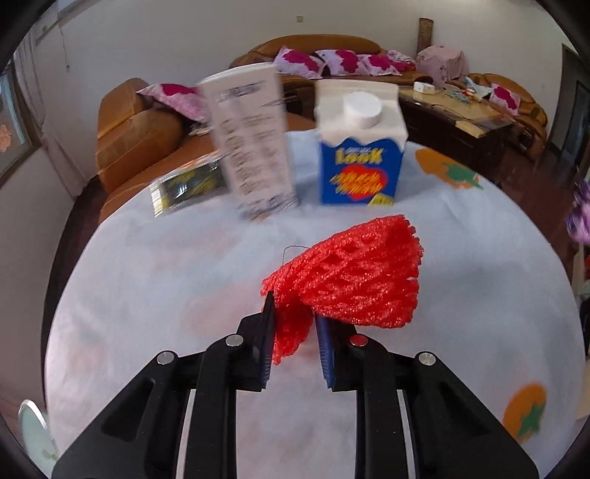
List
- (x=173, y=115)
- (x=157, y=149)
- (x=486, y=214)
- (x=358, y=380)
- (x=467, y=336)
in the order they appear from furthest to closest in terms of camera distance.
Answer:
(x=173, y=115)
(x=157, y=149)
(x=486, y=214)
(x=467, y=336)
(x=358, y=380)

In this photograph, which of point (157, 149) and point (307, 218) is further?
point (157, 149)

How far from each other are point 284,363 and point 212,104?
17.3 centimetres

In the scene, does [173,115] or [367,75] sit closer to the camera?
[173,115]

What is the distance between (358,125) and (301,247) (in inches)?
4.15

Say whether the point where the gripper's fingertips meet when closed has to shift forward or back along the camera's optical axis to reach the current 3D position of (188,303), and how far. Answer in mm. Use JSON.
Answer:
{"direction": "forward", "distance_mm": 25}

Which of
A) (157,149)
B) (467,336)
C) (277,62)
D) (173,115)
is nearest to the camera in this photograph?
(467,336)

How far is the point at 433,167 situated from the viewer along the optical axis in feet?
0.73

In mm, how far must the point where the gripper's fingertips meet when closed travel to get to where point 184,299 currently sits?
91

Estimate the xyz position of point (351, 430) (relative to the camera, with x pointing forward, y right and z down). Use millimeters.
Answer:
(93, 31, 106)

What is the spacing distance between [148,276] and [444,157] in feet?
1.18

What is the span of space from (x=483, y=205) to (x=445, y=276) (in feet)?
0.38

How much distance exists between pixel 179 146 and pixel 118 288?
0.97m

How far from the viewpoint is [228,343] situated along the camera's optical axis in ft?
0.24

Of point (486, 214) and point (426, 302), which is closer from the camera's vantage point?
point (426, 302)

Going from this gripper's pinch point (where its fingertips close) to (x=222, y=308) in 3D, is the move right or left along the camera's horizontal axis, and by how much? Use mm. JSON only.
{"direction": "left", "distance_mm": 52}

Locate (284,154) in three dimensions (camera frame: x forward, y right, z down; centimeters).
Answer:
(17.0, -0.9, -6.9)

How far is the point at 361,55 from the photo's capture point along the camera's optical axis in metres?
1.84

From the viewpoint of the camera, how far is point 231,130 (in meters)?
0.14

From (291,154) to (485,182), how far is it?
0.828 feet

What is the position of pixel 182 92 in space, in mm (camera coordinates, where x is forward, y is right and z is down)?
(971, -642, -855)

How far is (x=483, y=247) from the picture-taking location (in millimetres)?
155

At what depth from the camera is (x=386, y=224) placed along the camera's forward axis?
2.99 inches

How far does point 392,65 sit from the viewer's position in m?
1.88

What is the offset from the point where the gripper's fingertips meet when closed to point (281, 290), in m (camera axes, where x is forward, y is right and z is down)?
(-0.040, -0.005, -0.015)

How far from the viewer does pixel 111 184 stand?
29.92 inches

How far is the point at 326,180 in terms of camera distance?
0.626ft
